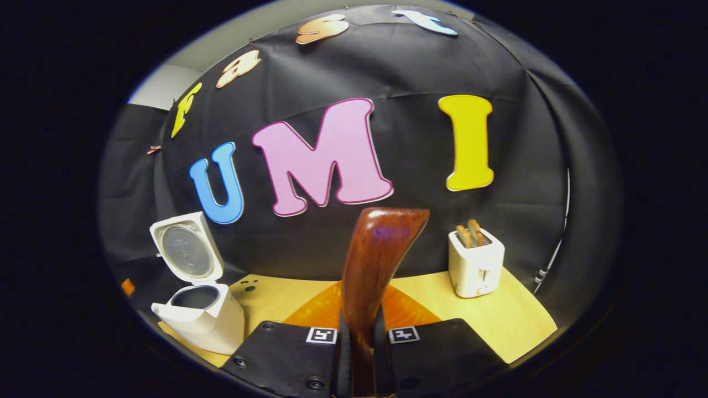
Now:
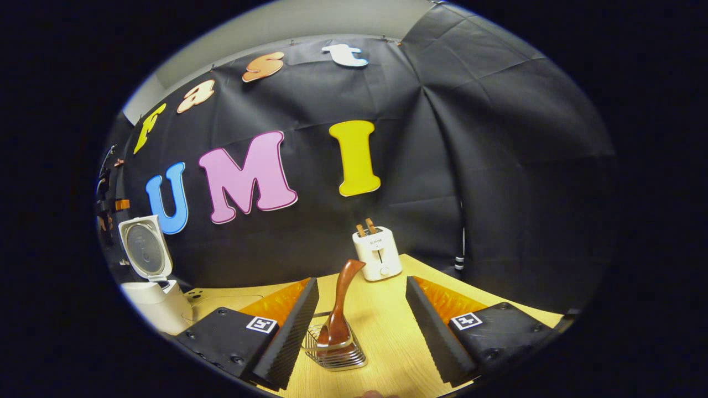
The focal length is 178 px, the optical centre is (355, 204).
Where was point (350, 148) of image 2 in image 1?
[465, 129]
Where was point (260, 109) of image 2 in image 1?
[332, 72]
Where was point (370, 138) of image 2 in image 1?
[488, 120]
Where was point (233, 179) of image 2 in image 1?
[303, 161]
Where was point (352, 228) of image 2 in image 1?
[449, 227]
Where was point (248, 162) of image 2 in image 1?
[323, 140]
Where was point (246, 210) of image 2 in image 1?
[322, 202]
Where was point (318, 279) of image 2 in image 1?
[399, 283]
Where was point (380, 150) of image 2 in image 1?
[496, 137]
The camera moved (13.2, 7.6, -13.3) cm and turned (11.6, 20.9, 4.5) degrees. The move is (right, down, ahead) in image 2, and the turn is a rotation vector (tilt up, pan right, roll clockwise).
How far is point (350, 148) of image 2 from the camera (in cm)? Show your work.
Match in image 1: (465, 129)
Lens distortion: too large to triangulate
Depth ≈ 60.8 cm
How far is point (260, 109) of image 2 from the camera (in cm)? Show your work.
Match in image 1: (332, 72)
Lens distortion: too large to triangulate
Depth ≈ 51.9 cm
